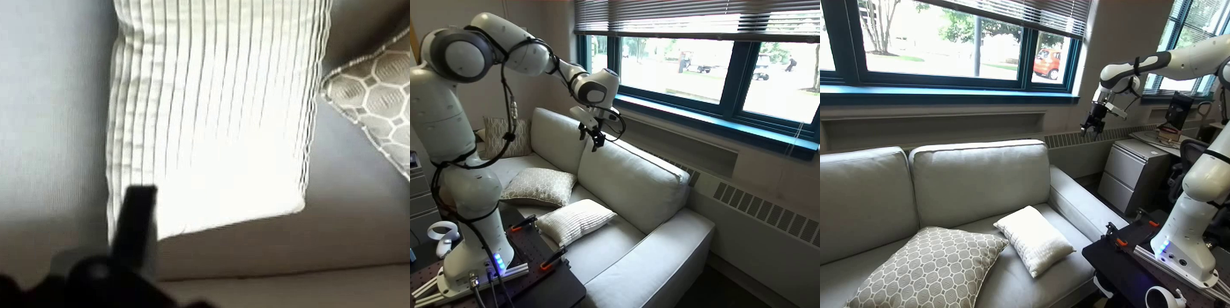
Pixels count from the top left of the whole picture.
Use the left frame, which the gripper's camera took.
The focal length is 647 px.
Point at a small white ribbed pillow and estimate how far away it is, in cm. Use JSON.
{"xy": [219, 57], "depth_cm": 69.0}
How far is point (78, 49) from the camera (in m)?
0.768
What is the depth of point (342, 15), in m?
0.864
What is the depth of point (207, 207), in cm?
75.0
